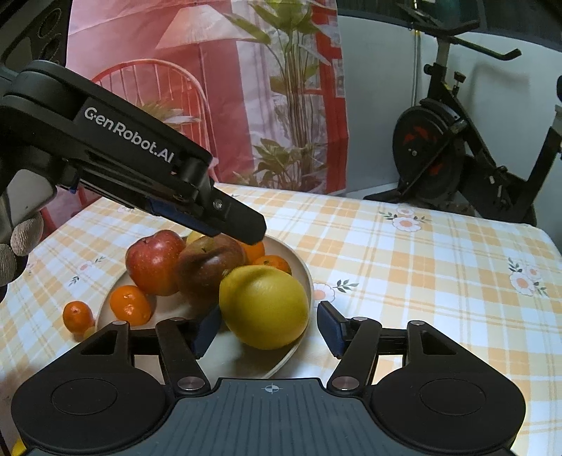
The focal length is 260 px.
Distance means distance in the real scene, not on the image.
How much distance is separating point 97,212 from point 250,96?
53.1cm

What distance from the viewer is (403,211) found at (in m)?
0.331

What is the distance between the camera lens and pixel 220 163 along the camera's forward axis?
0.758 metres

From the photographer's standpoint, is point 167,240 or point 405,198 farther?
point 405,198

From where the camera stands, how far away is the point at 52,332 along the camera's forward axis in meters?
0.216

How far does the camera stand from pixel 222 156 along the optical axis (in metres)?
0.750

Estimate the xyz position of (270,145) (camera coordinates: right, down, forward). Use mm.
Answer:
(5, -317, 797)

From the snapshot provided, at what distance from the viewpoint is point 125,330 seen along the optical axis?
0.256 feet

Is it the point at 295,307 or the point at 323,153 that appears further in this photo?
the point at 323,153

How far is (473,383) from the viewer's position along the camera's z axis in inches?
1.77

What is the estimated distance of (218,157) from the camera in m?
0.746

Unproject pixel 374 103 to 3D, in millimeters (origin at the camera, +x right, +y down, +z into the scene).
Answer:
(568, -763, 1182)

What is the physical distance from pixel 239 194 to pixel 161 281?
0.244 meters

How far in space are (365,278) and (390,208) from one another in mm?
154

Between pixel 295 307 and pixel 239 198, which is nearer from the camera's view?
pixel 295 307

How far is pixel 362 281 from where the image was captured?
0.773ft

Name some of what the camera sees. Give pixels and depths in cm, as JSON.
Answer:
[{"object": "red curtain", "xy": [225, 88], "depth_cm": 63.7}]

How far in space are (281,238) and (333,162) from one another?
0.728m
